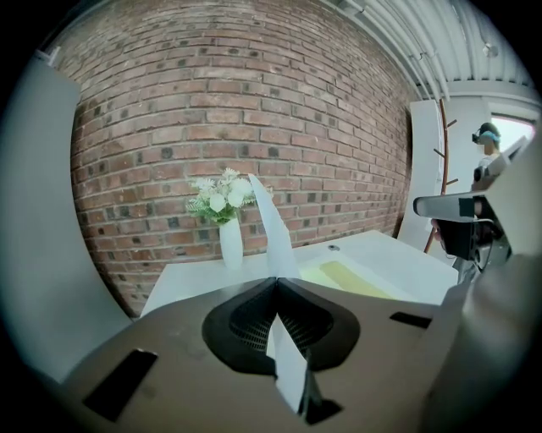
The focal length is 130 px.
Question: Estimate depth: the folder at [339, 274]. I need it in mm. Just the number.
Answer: 366

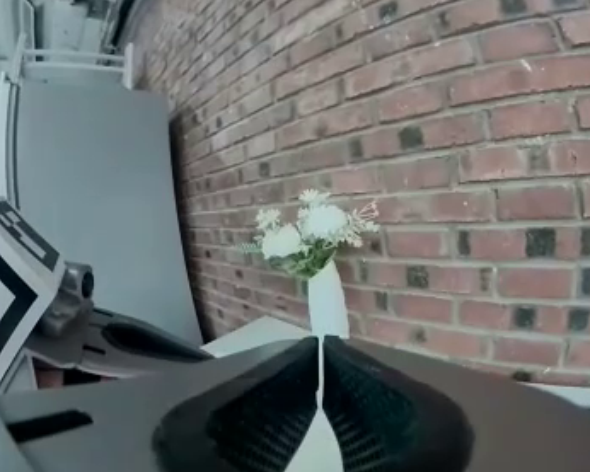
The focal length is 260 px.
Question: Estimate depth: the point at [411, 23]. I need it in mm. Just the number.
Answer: 306

